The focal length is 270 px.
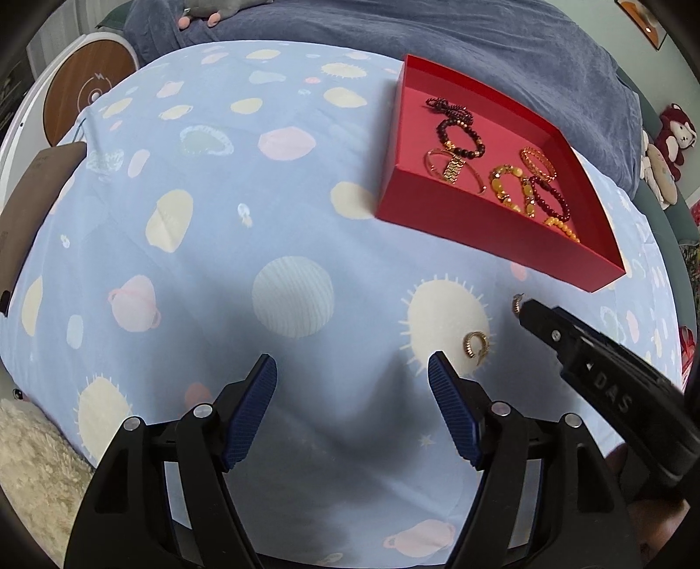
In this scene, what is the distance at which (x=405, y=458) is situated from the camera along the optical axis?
120 mm

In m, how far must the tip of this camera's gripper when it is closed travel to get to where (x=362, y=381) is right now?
0.017

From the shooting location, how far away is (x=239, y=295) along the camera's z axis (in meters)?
0.140

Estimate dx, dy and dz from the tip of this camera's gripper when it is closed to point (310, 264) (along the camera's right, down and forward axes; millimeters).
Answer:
(-23, -47, 24)

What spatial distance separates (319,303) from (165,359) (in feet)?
0.307

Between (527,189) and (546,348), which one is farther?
(527,189)

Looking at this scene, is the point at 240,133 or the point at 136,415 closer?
the point at 136,415

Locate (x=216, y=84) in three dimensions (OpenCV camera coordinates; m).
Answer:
(-0.161, -0.241, 0.226)

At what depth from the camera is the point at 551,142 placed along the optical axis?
264 millimetres

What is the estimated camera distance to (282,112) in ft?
0.693

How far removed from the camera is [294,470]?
0.357 ft

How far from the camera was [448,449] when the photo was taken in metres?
0.124

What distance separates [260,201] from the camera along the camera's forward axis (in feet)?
0.545

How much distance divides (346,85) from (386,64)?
129 mm

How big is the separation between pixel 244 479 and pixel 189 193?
0.184 metres

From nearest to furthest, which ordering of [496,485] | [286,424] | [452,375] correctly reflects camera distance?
[496,485] → [452,375] → [286,424]

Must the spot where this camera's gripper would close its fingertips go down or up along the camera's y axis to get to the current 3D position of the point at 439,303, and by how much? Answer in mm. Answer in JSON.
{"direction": "up", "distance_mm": 23}

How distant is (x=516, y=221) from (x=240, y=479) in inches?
8.50

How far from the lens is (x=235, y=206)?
0.530ft

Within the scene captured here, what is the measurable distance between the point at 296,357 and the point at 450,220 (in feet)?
0.406

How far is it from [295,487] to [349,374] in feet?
0.224

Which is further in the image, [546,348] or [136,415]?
[546,348]

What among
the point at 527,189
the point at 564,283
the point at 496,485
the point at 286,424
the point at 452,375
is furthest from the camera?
the point at 527,189

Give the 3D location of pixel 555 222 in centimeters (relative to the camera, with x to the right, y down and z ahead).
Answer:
(21.2, -6.4, 21.4)

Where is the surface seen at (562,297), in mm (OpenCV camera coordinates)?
(186, 11, 183)

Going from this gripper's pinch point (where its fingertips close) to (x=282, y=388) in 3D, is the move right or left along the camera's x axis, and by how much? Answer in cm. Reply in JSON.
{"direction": "left", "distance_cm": 3.4}

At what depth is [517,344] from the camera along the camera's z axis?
0.158 m
